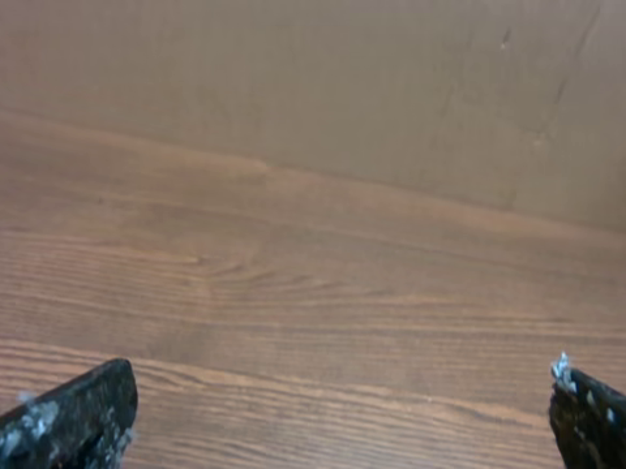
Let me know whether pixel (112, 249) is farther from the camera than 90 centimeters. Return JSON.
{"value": false}

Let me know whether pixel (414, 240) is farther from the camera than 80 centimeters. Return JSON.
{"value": false}

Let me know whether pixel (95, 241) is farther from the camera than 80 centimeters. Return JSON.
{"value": false}

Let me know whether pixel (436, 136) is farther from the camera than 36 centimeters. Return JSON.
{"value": true}

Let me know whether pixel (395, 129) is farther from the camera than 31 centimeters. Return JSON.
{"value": true}

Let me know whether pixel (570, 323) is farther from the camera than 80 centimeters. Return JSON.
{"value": false}

